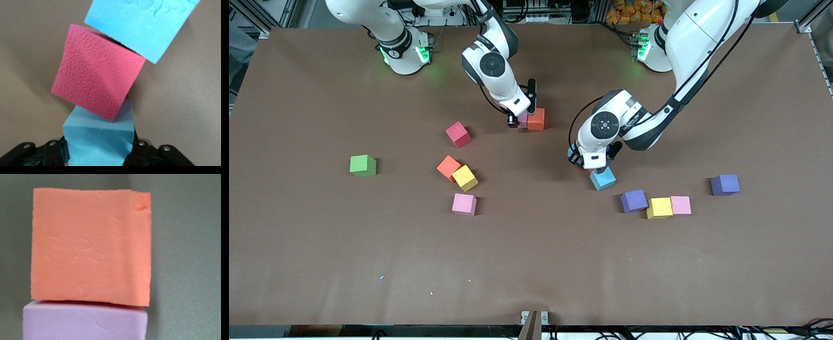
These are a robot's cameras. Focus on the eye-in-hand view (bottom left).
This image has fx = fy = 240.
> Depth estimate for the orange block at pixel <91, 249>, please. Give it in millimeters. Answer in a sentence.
The orange block at pixel <91, 249> sits 115 millimeters from the camera.
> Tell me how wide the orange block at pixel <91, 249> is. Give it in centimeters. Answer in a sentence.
Width-wise, the orange block at pixel <91, 249> comes in at 5.9 centimeters.
